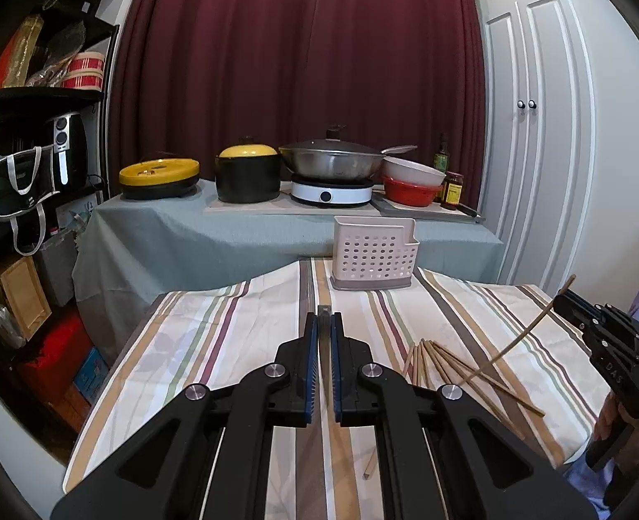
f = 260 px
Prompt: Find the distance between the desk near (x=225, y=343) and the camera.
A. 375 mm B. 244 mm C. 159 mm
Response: A

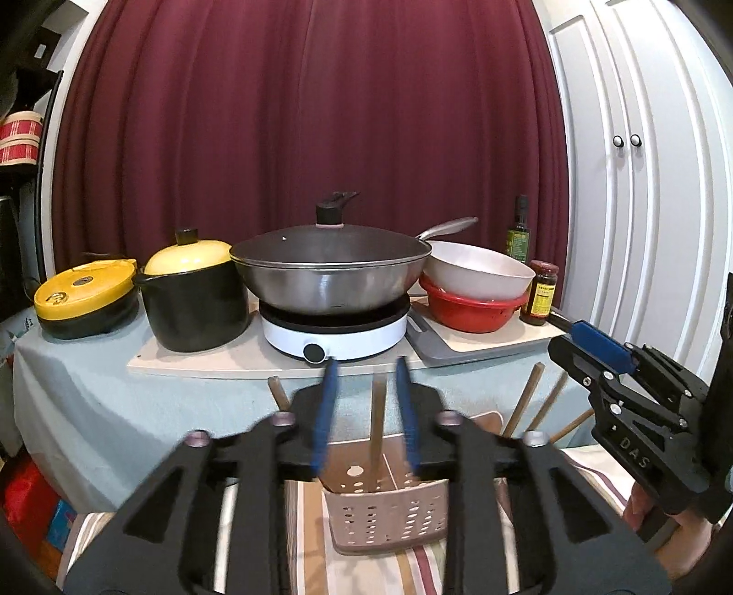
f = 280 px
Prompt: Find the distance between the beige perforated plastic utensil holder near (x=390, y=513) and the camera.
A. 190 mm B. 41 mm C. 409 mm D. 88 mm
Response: A

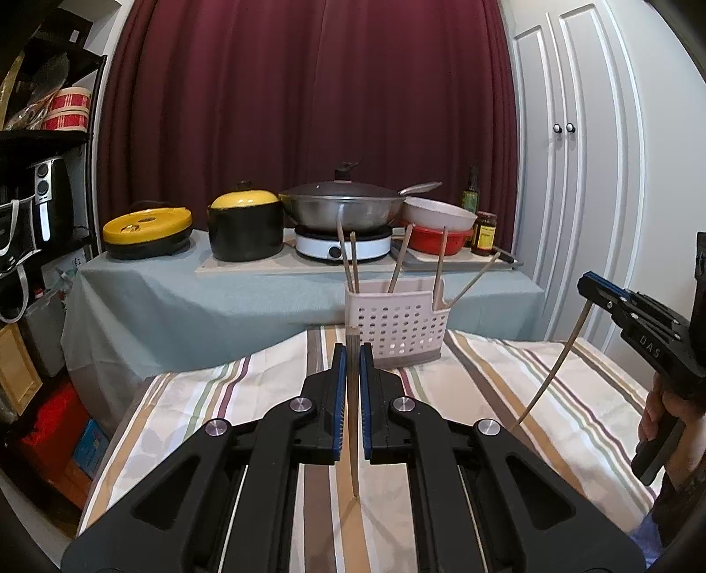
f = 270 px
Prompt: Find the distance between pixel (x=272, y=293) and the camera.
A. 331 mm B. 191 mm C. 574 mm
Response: C

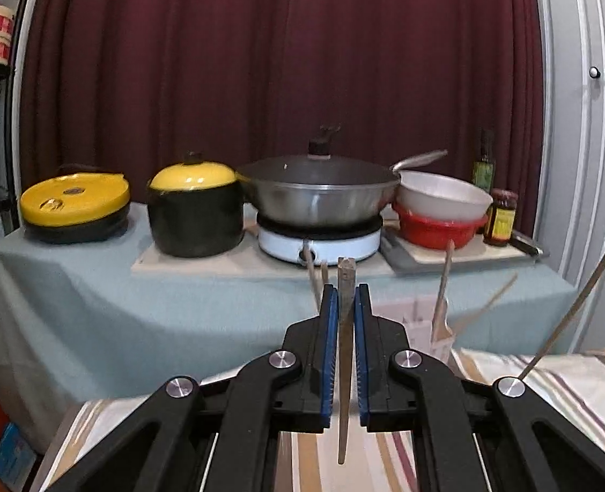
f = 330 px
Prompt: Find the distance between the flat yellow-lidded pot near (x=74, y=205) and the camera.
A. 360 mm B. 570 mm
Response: B

